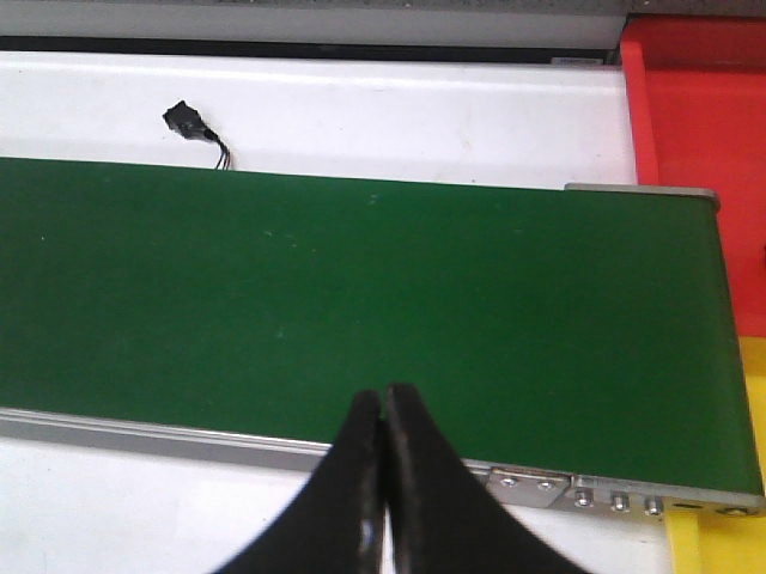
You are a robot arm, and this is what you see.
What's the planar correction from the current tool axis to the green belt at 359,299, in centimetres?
1.4 centimetres to the left, then 4.4 centimetres down
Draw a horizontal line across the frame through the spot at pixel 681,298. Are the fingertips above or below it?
below
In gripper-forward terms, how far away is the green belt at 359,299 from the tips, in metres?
0.171 metres
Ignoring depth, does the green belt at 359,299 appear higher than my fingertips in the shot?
yes
